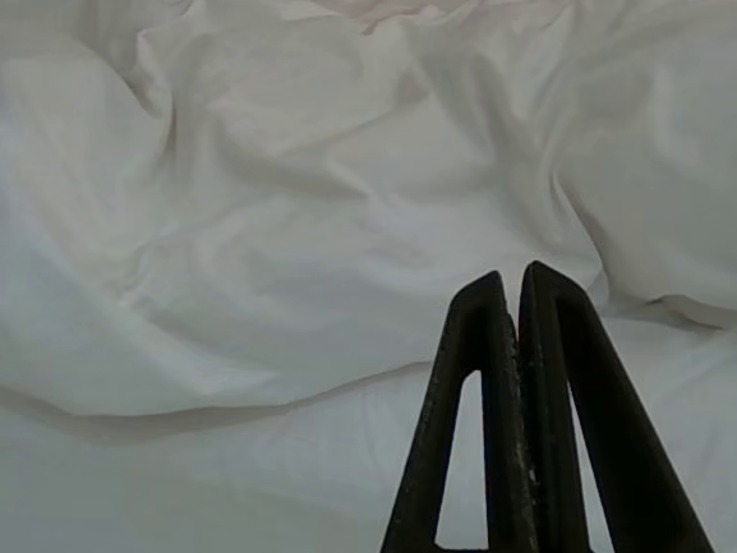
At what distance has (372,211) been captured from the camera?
0.460 metres

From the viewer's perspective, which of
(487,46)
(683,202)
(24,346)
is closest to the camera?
(24,346)

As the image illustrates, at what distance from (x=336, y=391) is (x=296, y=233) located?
0.365 feet

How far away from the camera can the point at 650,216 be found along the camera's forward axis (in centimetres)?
48.8

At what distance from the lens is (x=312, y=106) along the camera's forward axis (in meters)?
0.482

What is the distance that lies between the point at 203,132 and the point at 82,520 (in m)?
0.272

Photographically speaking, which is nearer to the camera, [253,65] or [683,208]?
[683,208]

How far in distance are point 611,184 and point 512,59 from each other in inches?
3.93

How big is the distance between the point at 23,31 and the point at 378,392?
0.292m

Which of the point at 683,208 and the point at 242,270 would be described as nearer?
the point at 242,270

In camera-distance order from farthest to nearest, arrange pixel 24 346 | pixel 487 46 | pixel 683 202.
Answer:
pixel 487 46 → pixel 683 202 → pixel 24 346

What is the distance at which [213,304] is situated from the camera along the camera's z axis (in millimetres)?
439

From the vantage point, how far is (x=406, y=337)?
0.481m

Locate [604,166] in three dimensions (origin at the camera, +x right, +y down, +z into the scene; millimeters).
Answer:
(144, -66, 502)

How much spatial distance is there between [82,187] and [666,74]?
333 millimetres

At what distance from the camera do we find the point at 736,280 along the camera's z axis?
1.600 feet

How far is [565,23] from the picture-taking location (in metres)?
0.558

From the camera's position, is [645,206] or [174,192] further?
[645,206]

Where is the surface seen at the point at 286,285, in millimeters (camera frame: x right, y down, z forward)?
(-43, 5, 455)

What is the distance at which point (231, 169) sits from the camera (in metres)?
0.460

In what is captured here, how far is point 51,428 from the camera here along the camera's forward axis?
53.3 cm

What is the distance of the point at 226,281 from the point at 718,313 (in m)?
0.302

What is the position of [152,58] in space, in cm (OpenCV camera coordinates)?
(-12.7, -12.9, 52.0)
